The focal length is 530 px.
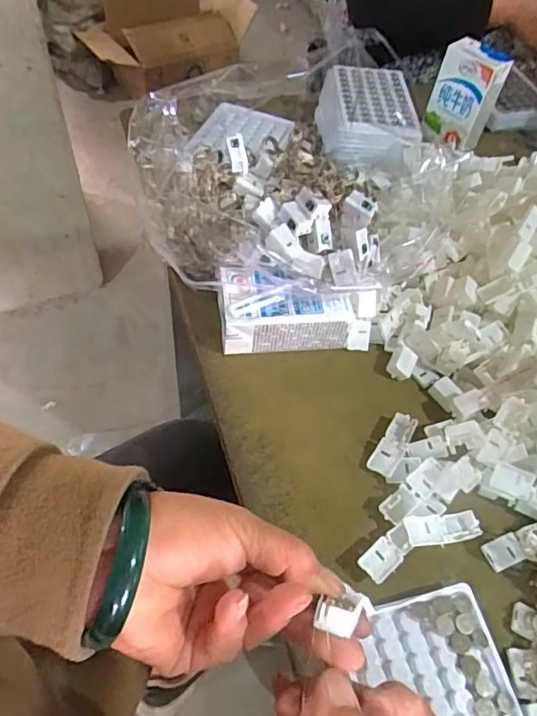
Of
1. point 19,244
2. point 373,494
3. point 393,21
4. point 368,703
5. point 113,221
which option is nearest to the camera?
point 368,703

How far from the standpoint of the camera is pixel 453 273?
1.574ft

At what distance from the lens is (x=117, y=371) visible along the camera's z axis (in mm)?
1269

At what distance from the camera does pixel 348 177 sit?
438mm

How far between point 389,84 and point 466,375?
37.4 centimetres

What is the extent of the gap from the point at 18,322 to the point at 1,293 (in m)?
0.085

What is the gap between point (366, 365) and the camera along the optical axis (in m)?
0.450

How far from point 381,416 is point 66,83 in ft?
5.789

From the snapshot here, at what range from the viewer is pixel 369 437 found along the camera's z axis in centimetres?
40.8

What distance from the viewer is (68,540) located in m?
0.220

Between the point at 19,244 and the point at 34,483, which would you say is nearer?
the point at 34,483

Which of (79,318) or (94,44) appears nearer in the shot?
(79,318)

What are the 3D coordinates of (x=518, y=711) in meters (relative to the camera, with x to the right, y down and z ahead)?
(0.144, 0.204, 0.304)

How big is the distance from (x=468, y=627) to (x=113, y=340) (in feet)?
3.593

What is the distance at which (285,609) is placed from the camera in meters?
0.222

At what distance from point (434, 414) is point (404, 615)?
0.161m

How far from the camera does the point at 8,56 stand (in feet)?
2.787

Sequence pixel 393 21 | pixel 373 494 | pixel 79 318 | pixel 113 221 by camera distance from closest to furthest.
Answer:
pixel 373 494 < pixel 393 21 < pixel 79 318 < pixel 113 221

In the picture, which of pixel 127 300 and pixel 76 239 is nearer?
pixel 76 239

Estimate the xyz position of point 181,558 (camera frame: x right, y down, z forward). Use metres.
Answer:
(-0.039, 0.089, 0.233)

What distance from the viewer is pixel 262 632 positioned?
234 millimetres

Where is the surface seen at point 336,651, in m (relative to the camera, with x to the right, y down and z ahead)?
(0.030, 0.129, 0.231)

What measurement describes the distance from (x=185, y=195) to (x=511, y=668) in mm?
403
